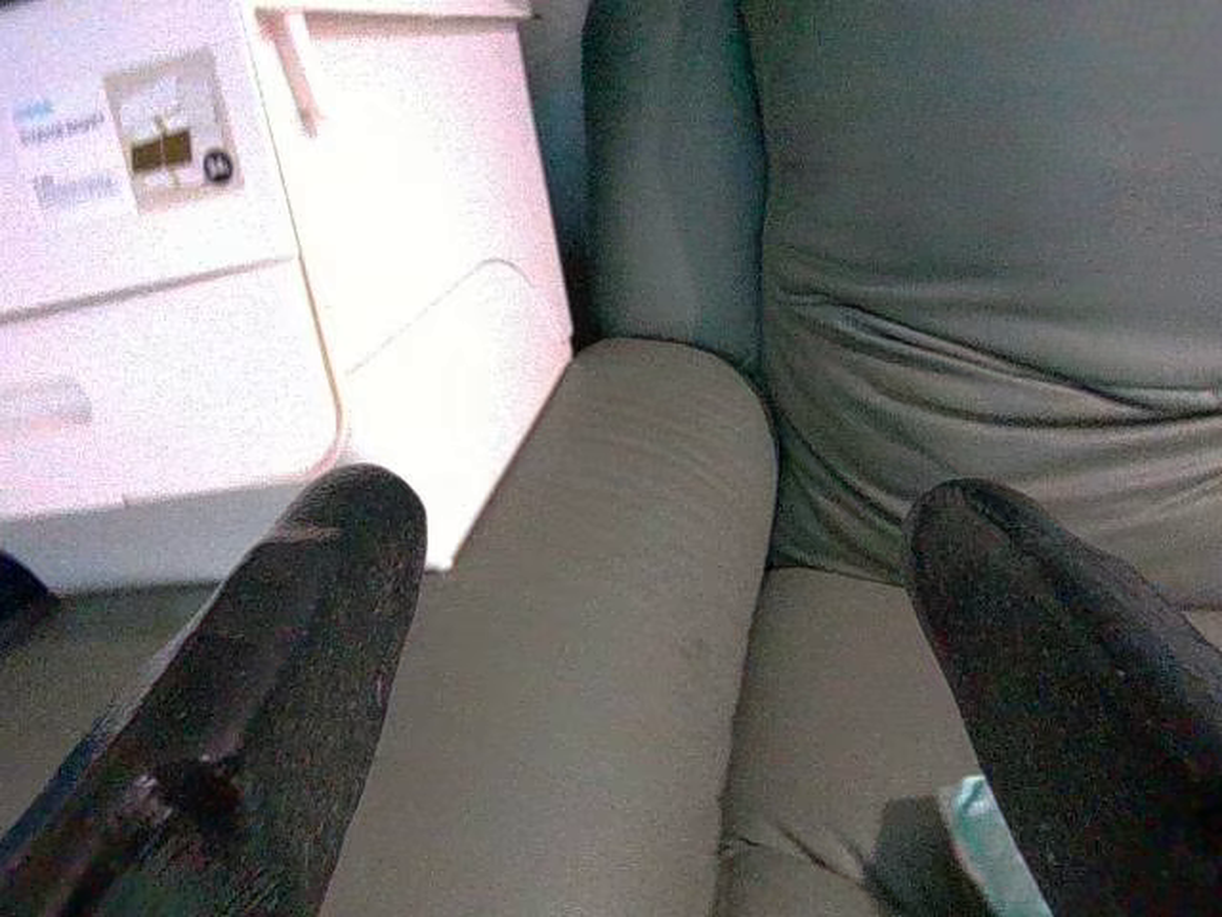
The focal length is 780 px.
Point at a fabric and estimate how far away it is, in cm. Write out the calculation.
Position in the image: (673, 125)
Opposite edges: (590, 189), (762, 184)
Size in pixels = sqrt((762 - 590)^2 + (189 - 184)^2) = 172 px
Real size ≈ 15.6 cm
Distance = focal length * real size / size in pixels = 780 * 15.6 / 172 = 70.7 cm
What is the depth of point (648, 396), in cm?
61.8
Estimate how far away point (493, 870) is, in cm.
31.6
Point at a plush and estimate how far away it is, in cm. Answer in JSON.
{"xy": [1083, 679], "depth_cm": 6.7}
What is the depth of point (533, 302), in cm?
59.2
